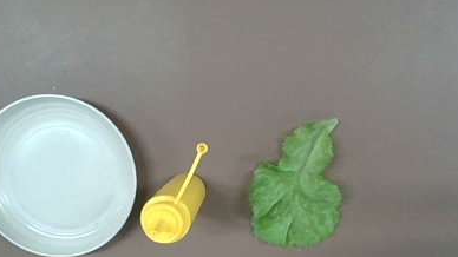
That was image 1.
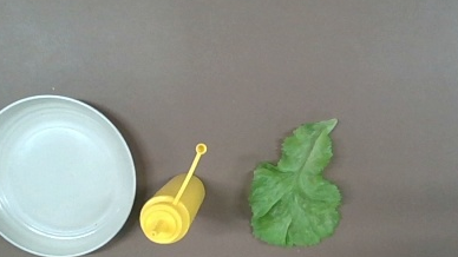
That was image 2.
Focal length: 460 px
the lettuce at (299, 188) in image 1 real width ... 0.098 metres
